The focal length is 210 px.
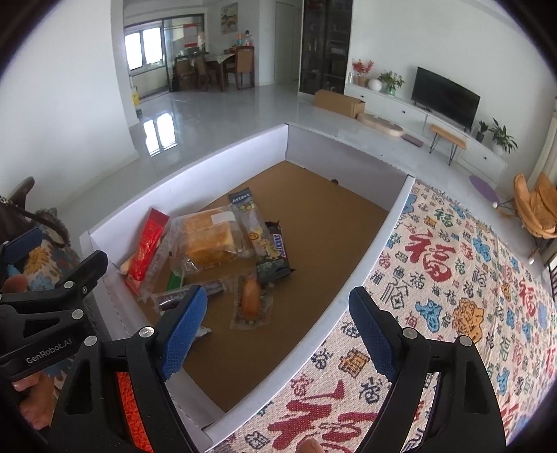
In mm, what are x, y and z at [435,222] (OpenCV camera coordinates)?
(368, -19, 396)

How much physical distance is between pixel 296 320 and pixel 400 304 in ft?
0.536

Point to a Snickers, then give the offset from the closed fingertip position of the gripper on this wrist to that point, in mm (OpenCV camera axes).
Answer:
(279, 246), offset (4, -14, 194)

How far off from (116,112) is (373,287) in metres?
1.967

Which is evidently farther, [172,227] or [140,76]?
[140,76]

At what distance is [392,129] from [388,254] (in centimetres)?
240.1

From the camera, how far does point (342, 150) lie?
0.408 meters

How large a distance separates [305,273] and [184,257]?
17.6 centimetres

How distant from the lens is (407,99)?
1.994 meters

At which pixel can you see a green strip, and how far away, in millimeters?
(176, 279), 277 millimeters

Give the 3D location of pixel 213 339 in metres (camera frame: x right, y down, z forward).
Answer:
(-0.079, 0.137, 0.240)

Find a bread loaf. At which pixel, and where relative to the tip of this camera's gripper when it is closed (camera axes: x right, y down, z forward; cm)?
(209, 240), offset (-9.5, -2.3, 16.5)

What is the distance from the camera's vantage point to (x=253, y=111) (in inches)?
93.41

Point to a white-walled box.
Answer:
(223, 164)

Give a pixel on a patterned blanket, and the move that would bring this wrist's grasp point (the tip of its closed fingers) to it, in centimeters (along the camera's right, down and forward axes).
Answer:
[453, 279], offset (33.4, 5.4, 16.8)

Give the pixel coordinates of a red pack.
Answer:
(148, 246)

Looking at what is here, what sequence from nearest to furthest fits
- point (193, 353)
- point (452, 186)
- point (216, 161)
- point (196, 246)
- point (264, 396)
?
point (264, 396) < point (193, 353) < point (196, 246) < point (216, 161) < point (452, 186)

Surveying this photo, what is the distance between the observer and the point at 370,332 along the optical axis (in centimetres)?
7.8

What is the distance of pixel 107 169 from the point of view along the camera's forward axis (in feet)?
4.546

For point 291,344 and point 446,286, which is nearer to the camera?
point 291,344

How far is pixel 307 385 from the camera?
8.15 inches

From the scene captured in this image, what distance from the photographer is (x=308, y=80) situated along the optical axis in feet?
8.867

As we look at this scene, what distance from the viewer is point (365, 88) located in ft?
7.246
